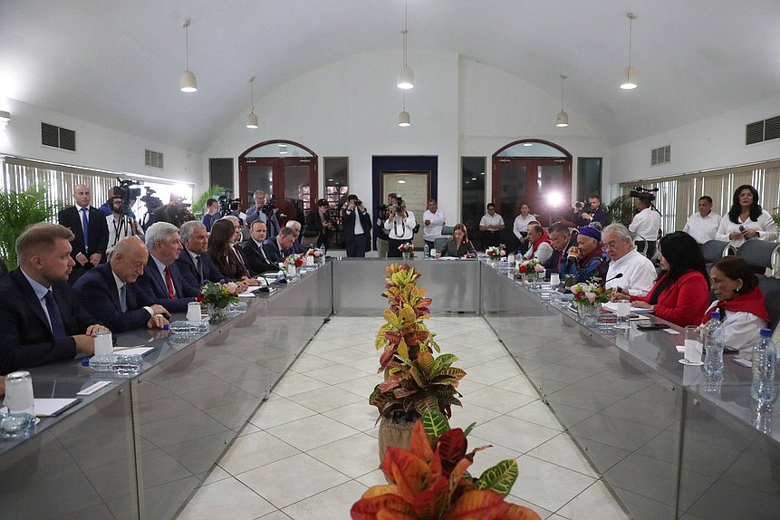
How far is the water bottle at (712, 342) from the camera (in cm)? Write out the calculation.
Edges: (713, 310), (713, 376)
Actual size ≈ 23.8 cm
Size in pixels = 376 - 310 = 66 px
Focal length ≈ 550 px
Depth = focal length * actual size / size in pixels = 550 * 23.8 / 66 = 198.3 cm
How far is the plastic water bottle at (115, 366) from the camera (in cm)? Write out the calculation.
Edges: (88, 363), (142, 366)
Actual size ≈ 19.3 cm
Size in pixels = sqrt((142 - 88)^2 + (366 - 363)^2) = 54 px
Depth = focal length * actual size / size in pixels = 550 * 19.3 / 54 = 196.6 cm
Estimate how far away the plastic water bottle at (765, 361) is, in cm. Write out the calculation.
Edges: (764, 328), (763, 403)
Actual size ≈ 23.4 cm
Size in pixels = sqrt((764 - 763)^2 + (403 - 328)^2) = 75 px
Depth = focal length * actual size / size in pixels = 550 * 23.4 / 75 = 171.6 cm
